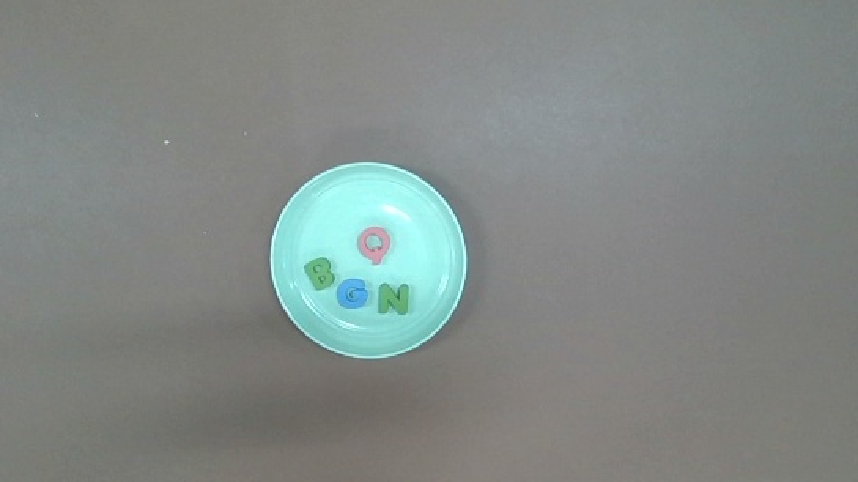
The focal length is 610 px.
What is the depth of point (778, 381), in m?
0.660
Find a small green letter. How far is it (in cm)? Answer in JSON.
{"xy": [394, 300], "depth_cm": 64.1}
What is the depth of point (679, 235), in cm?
63.1
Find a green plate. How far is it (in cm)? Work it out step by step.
Position in the image: (369, 244)
Opposite edges: (298, 190), (437, 330)
Size in pixels = sqrt((437 - 298)^2 + (330 - 190)^2) = 197 px
True size ≈ 19.8 cm
Distance = focal length * true size / size in pixels = 610 * 19.8 / 197 = 61.3 cm
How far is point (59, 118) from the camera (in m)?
0.613
